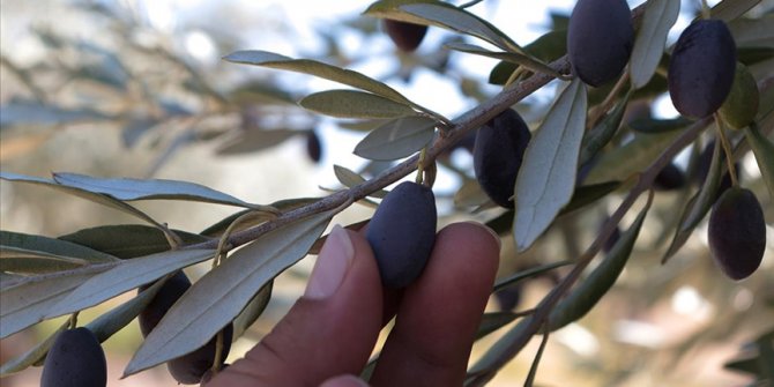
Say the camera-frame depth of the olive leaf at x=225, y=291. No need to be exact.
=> Approximately 0.32 meters.
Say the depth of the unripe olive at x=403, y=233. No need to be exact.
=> Approximately 0.32 meters.
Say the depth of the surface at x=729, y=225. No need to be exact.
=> Approximately 0.36 meters.
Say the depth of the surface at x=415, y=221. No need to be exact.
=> Approximately 0.32 meters.
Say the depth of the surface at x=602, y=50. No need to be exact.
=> Approximately 0.31 meters.
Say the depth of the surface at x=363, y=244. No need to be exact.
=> Approximately 0.33 meters.
